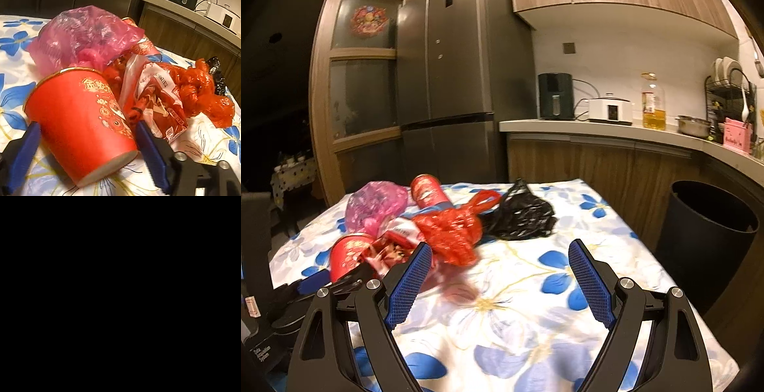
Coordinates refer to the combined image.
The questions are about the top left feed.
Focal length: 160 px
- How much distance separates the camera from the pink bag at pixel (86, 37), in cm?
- The camera is separated from the pink bag at pixel (86, 37) by 17.2cm.
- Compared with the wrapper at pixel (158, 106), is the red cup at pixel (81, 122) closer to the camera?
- yes
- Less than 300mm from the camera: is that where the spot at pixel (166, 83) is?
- yes
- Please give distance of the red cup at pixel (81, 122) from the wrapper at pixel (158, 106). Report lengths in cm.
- Going straight from the red cup at pixel (81, 122) to the wrapper at pixel (158, 106) covers 7.6cm.
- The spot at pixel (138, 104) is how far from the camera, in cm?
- Relative to the camera, the spot at pixel (138, 104) sits at a depth of 14.8cm.
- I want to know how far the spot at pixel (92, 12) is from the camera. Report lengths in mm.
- The depth of the spot at pixel (92, 12) is 178mm.
